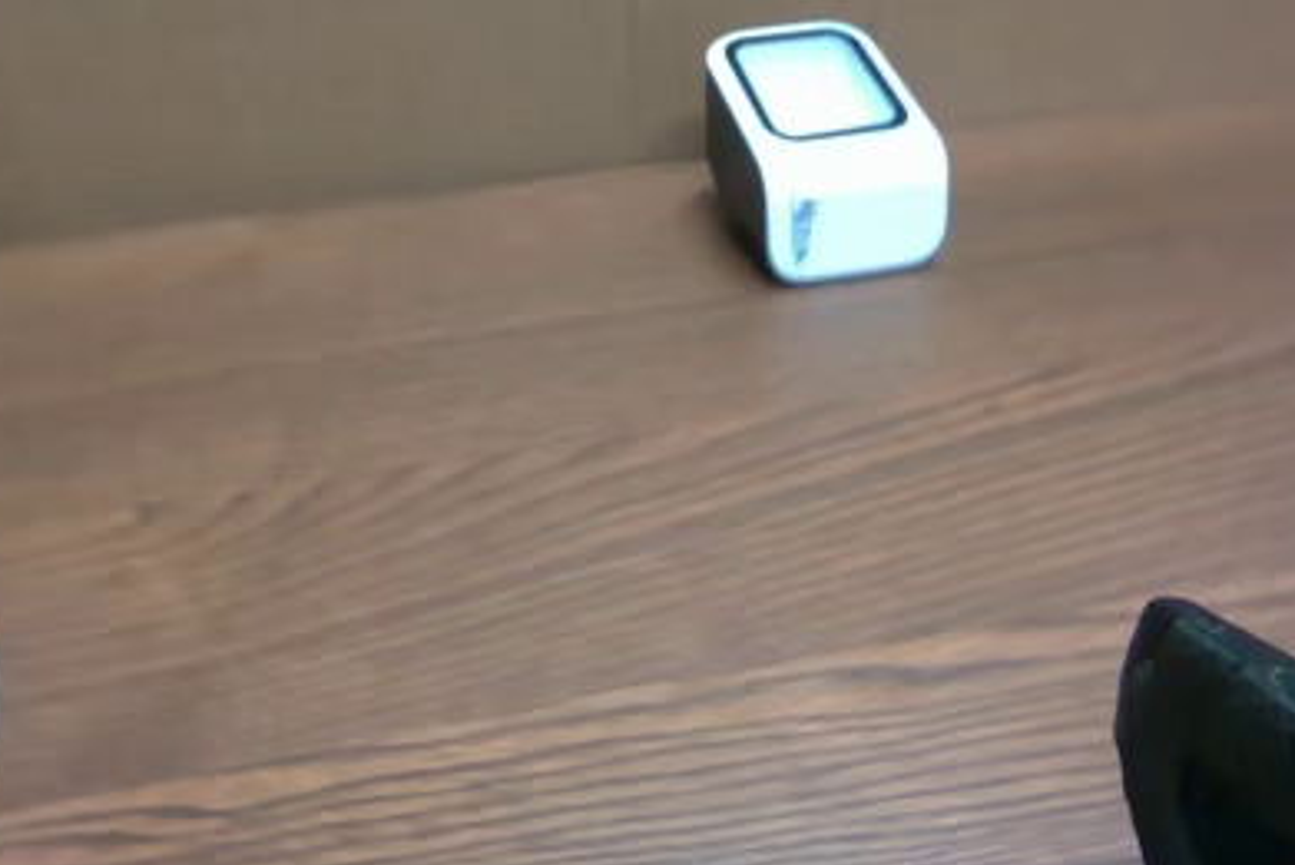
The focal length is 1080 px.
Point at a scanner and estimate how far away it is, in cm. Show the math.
Location: (829, 150)
Edges: (711, 167), (937, 135)
Apparent size = sqrt((937 - 711)^2 + (167 - 135)^2) = 228 px
True size: about 10.9 cm
Depth = focal length * true size / apparent size = 1080 * 10.9 / 228 = 51.6 cm
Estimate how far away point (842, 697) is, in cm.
30.2
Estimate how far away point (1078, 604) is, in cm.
32.6
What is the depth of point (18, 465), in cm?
42.1
